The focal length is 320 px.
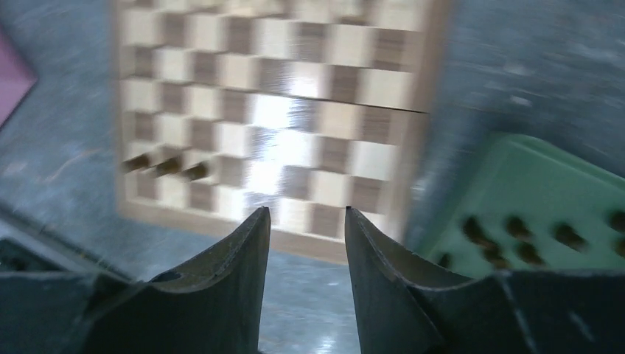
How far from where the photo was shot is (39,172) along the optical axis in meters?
0.37

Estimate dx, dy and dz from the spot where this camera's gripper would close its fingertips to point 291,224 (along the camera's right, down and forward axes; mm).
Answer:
(-16, 25, 140)

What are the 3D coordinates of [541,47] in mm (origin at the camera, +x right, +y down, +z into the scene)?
(175, -99, 238)

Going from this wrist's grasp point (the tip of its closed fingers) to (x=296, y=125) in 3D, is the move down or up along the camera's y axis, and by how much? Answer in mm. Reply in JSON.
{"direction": "up", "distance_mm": 61}

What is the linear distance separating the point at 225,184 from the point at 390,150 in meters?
0.15

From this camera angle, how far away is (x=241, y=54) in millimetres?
263

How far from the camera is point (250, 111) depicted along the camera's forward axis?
27.3cm

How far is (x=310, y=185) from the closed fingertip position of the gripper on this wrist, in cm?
12.8

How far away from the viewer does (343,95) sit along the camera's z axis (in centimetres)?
25.3

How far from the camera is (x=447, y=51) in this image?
253 mm

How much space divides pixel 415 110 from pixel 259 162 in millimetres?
137

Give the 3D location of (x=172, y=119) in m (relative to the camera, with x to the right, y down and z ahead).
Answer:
(-0.128, -0.054, 0.290)

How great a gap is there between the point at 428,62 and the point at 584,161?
0.15 meters

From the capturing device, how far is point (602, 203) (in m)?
0.25

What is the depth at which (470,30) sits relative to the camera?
24.6 cm

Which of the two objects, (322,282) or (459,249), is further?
(322,282)

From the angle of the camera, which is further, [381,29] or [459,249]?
[459,249]

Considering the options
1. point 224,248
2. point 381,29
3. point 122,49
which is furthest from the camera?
point 122,49

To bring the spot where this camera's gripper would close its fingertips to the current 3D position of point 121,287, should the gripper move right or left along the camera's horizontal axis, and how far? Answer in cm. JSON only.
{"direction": "left", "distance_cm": 2.1}

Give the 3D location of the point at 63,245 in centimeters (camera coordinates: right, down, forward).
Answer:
(-30.9, 8.4, 39.3)

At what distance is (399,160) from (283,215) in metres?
0.11

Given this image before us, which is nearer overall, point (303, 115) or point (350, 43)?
point (350, 43)

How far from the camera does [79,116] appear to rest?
13.48 inches

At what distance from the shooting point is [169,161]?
0.988 ft

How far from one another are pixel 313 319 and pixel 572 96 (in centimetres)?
30.7

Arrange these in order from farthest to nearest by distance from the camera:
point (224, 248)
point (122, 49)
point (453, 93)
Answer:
1. point (122, 49)
2. point (453, 93)
3. point (224, 248)

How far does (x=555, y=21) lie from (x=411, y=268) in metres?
0.26
